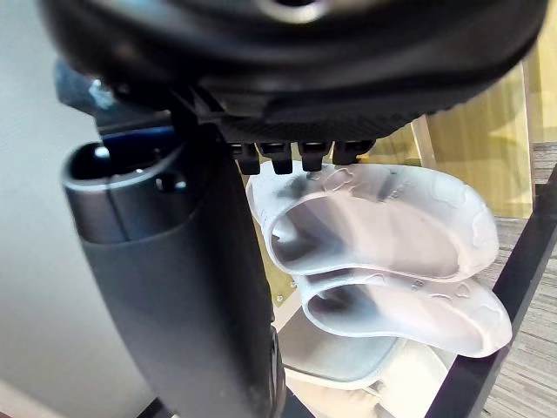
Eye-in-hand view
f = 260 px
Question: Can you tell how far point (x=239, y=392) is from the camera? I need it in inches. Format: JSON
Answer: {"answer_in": 2.7}

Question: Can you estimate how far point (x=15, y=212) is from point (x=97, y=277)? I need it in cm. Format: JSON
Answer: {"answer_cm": 23.9}

